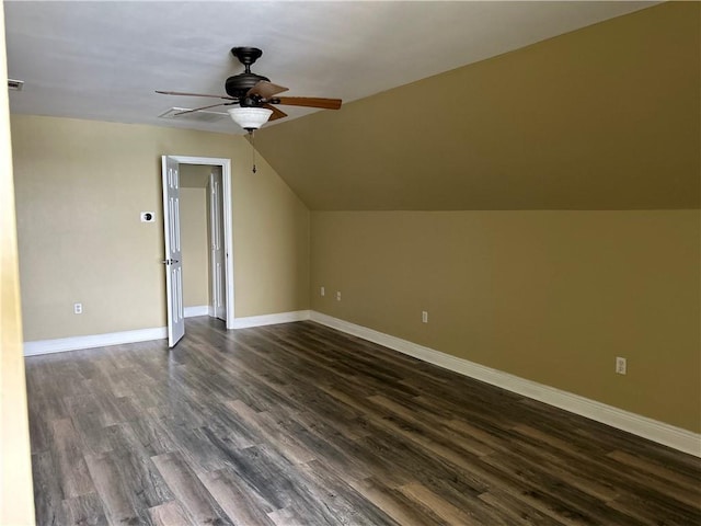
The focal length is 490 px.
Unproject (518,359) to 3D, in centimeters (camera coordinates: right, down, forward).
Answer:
(141, 82, 415)

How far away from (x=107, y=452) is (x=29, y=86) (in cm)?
282

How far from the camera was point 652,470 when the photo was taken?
2.90m

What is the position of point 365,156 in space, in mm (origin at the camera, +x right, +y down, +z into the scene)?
(145, -1045, 4824)

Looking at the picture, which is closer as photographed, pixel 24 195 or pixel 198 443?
pixel 198 443

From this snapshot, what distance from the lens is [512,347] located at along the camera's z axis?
4.21m

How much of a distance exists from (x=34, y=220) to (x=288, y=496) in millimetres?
4189

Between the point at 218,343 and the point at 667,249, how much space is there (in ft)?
14.7

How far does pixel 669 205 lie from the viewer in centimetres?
314

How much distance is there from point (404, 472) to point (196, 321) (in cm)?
467

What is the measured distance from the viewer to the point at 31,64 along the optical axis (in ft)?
10.7

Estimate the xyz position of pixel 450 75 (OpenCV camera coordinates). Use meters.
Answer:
(0.68, -1.28, 3.36)

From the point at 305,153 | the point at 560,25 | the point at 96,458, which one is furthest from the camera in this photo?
the point at 305,153

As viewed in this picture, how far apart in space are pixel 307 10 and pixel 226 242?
4.28 meters

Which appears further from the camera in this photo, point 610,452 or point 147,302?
point 147,302

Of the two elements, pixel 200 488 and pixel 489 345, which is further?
pixel 489 345

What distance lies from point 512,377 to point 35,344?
4.80 metres

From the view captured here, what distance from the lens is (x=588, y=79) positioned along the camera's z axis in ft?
9.01

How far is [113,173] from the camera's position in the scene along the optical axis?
17.9 feet

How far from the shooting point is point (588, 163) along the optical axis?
326 centimetres

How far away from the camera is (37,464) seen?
9.77 feet

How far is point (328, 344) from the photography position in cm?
567

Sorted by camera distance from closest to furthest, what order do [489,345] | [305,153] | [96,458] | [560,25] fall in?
1. [560,25]
2. [96,458]
3. [489,345]
4. [305,153]
